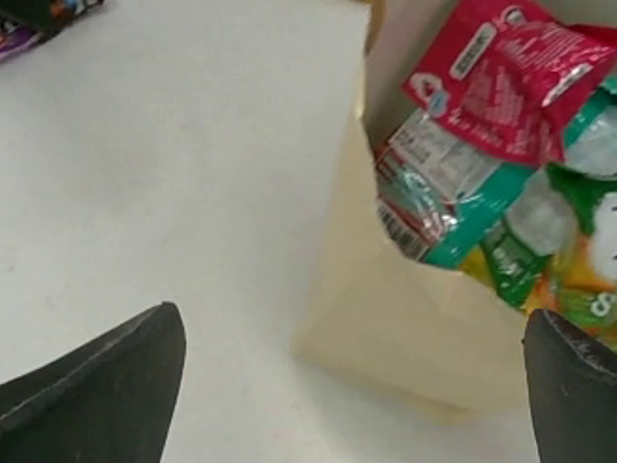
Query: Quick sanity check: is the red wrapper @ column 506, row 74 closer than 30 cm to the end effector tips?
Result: Yes
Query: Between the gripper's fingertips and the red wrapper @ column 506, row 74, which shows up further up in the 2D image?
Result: The red wrapper @ column 506, row 74
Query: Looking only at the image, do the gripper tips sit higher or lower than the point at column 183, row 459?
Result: Higher
